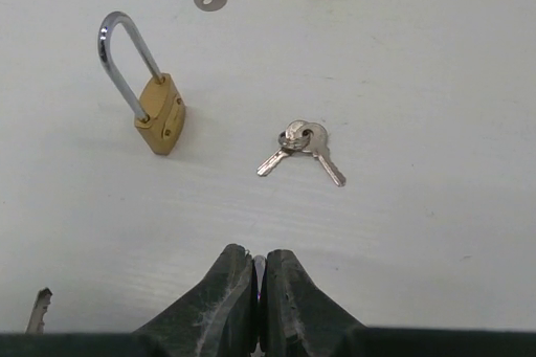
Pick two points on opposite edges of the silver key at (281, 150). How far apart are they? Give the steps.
Real size ≈ 2.8 cm
Opposite edges: (258, 174), (300, 132)
Size in the image = √((300 - 258)² + (174 - 132)²) = 59 px
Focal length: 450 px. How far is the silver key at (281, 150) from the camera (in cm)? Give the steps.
Distance = focal length × real size / size in the image = 450 × 2.8 / 59 = 21.4 cm
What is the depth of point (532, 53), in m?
0.215
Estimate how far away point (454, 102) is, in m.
0.210
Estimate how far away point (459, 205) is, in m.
0.191
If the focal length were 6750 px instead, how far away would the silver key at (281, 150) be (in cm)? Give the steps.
Distance = focal length × real size / size in the image = 6750 × 2.8 / 59 = 320.3 cm
